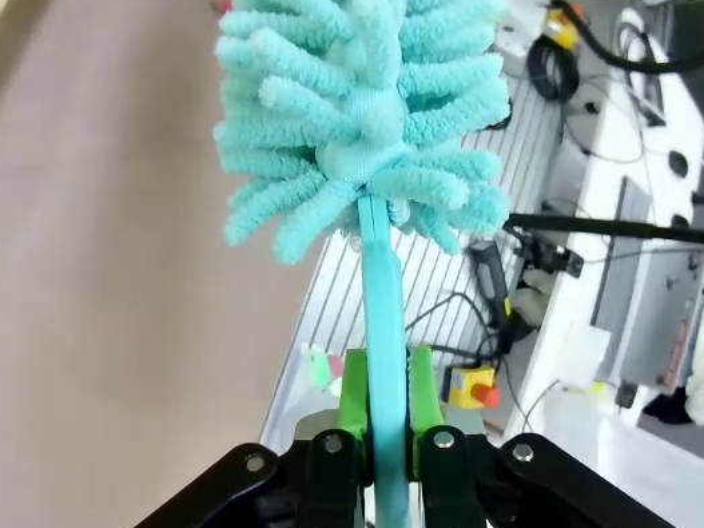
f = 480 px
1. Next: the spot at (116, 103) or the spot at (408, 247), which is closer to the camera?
the spot at (116, 103)
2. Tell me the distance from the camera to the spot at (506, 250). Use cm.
approx. 89.0 cm
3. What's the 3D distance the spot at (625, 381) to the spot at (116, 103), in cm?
approx. 109.0 cm
